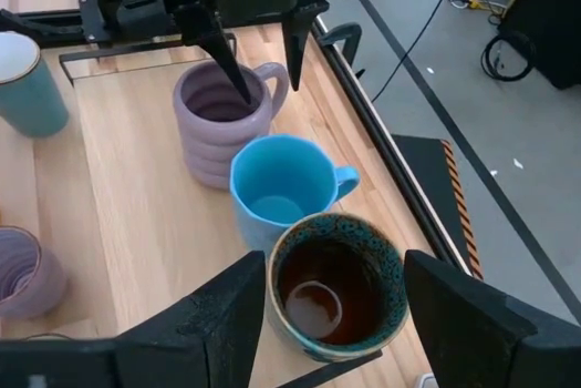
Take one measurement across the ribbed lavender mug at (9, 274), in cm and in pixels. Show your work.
Physical size ≈ 9.3 cm
Edges: (9, 226), (9, 317)
Apparent size = 317 - 226 = 91 px
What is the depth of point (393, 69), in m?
2.04
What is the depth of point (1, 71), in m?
0.45
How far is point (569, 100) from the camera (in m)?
2.16
